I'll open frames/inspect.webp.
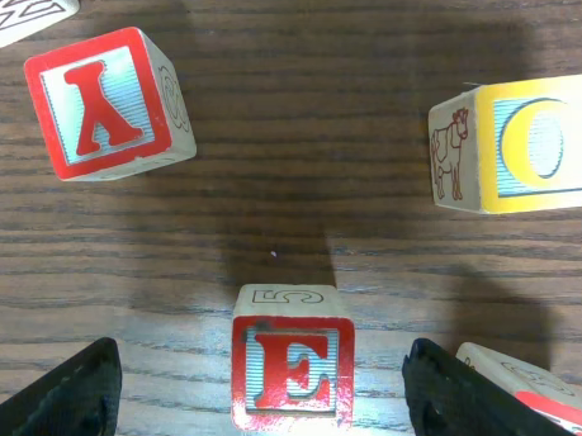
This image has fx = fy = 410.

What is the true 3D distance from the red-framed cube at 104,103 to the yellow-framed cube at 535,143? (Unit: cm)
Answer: About 9.9 centimetres apart.
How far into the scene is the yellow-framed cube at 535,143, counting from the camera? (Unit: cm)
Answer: Its depth is about 9.7 centimetres.
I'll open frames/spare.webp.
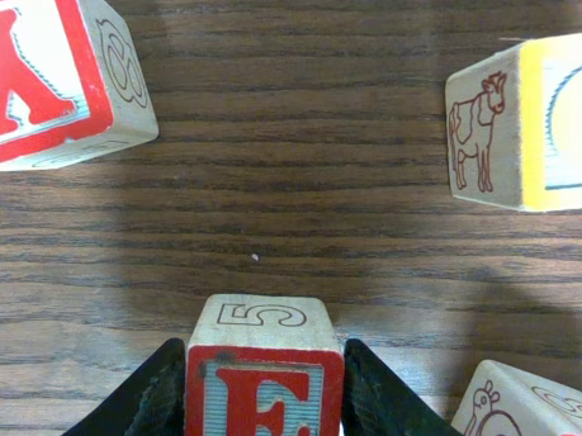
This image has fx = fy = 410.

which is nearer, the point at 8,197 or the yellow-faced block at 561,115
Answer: Closer: the yellow-faced block at 561,115
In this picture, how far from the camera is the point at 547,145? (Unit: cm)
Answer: About 7.4 centimetres.
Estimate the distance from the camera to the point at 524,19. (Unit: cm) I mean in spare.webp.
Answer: It's 10.0 centimetres away.
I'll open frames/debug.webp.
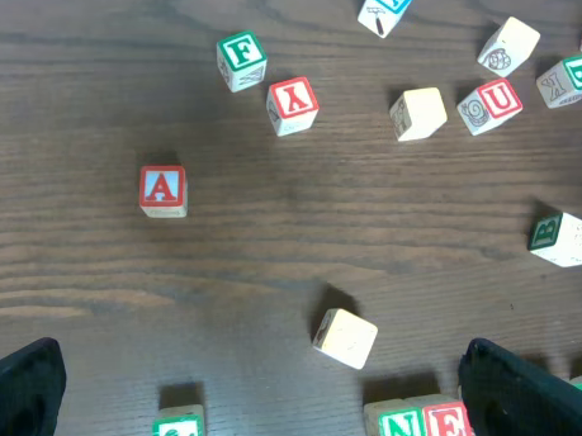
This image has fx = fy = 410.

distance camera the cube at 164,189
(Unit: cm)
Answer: The cube at 164,189 sits about 27.9 centimetres away.
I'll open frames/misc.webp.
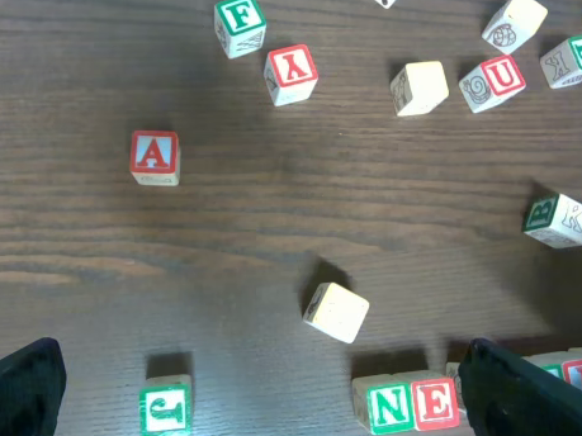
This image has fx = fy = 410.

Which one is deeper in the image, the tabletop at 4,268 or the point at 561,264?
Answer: It's the point at 561,264.
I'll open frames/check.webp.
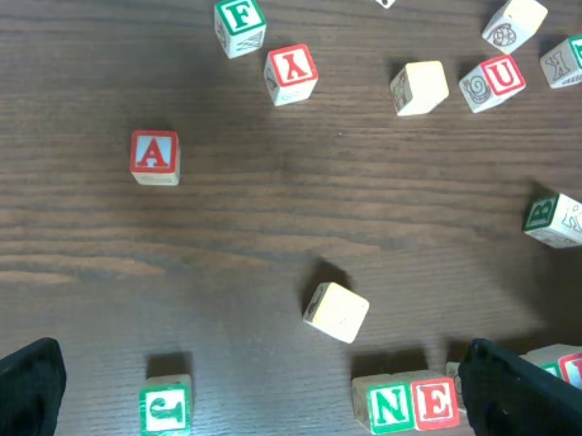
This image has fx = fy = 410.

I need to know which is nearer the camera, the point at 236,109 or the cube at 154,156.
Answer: The cube at 154,156.
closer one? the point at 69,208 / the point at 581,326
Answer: The point at 69,208 is closer to the camera.
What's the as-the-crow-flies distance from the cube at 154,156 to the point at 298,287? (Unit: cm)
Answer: The distance is about 13.7 centimetres.
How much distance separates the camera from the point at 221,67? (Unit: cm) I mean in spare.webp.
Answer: It's 9.7 centimetres away.
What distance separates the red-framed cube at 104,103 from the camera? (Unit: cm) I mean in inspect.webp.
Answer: Looks like 9.2 centimetres.
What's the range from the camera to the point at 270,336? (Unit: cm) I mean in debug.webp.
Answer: 29.7 centimetres, roughly.
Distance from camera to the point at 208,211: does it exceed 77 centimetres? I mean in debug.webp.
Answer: No.
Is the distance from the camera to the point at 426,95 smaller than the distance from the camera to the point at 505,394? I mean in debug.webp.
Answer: No.
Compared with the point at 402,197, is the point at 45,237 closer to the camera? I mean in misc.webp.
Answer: Yes.
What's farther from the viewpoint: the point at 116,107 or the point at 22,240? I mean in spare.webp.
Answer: The farther one is the point at 22,240.
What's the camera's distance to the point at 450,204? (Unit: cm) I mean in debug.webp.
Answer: 34.6 centimetres, roughly.
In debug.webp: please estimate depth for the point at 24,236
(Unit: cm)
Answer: I'd say 28.5 centimetres.
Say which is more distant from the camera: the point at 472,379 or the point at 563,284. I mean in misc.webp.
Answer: The point at 563,284 is the farther one.
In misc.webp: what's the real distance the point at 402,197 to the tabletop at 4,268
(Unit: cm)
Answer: About 29.5 centimetres apart.
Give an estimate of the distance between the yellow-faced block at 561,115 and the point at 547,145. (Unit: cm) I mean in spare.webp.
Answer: My estimate is 0.5 centimetres.
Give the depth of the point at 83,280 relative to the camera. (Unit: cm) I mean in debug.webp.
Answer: Its depth is about 28.5 centimetres.
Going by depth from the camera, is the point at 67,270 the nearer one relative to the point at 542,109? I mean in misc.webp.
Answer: Yes.
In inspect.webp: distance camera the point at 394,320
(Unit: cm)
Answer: It's 13.1 centimetres away.
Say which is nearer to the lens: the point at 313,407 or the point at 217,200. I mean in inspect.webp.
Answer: The point at 313,407 is the nearer one.
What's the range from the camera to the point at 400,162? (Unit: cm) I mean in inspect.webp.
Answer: The point at 400,162 sits about 12.7 centimetres away.
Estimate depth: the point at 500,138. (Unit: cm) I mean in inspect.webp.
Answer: I'd estimate 9.7 centimetres.
